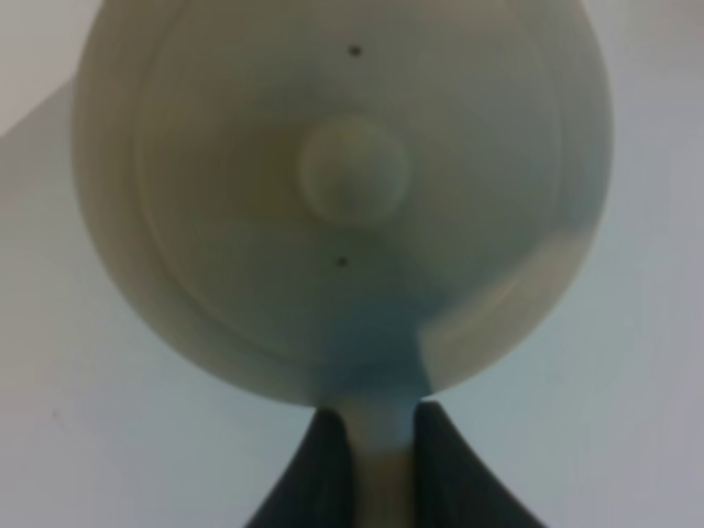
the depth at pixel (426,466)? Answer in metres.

~0.096 m

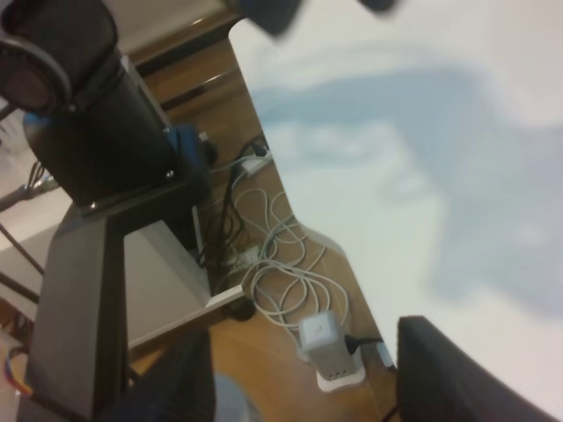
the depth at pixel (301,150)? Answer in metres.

~0.485 m

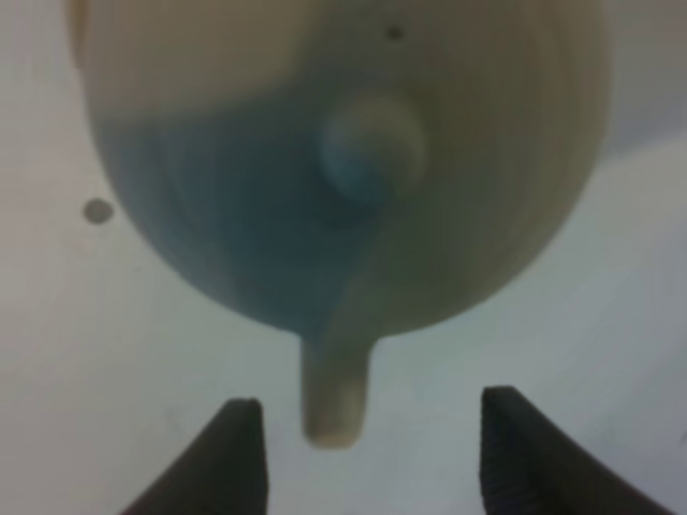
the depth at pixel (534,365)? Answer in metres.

~0.199 m

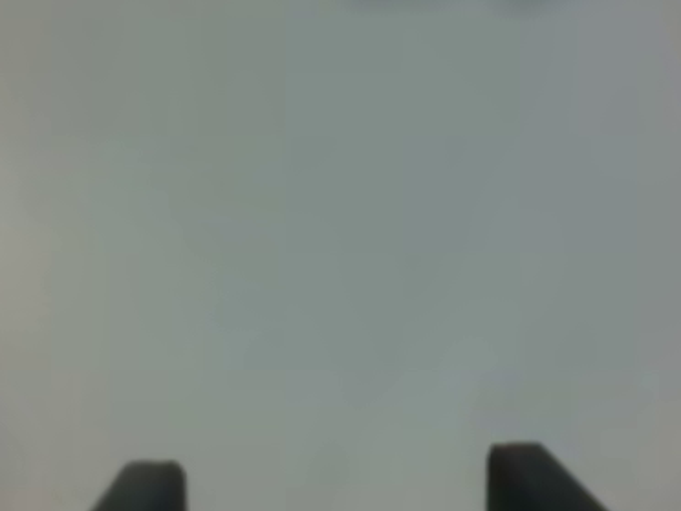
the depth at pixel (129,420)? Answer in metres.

~0.305 m

